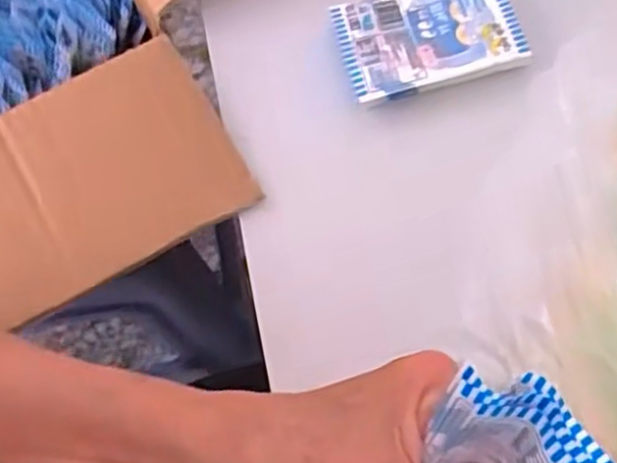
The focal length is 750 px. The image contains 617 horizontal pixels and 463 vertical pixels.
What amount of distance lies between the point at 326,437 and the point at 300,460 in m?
0.011

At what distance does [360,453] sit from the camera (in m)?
0.245

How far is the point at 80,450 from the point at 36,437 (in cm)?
2.0

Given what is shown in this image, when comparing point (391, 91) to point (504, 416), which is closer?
point (504, 416)

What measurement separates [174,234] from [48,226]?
69mm

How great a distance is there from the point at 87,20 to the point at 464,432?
17.58 inches

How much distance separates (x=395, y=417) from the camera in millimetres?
251

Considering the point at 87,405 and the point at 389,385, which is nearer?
the point at 389,385

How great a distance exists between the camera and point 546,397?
0.724ft

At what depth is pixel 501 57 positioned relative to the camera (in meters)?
0.428

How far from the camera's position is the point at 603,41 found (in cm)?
49.1

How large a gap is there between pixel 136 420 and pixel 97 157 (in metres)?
0.195

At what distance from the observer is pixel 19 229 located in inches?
16.55

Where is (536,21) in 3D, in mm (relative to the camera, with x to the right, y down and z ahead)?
(152, -141, 491)

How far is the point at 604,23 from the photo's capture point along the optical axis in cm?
48.9

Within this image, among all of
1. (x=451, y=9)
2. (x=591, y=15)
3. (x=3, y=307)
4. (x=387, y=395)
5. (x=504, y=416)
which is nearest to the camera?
(x=504, y=416)

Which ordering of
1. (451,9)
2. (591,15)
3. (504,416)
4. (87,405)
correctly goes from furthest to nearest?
(591,15) → (451,9) → (87,405) → (504,416)

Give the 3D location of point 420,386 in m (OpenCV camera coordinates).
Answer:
(0.038, 0.053, 0.254)

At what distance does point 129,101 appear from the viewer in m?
0.440

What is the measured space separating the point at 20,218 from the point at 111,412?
17.7cm

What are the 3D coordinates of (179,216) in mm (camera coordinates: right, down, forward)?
(-70, -8, 414)

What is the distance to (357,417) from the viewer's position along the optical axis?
254 millimetres

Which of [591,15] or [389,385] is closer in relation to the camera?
[389,385]
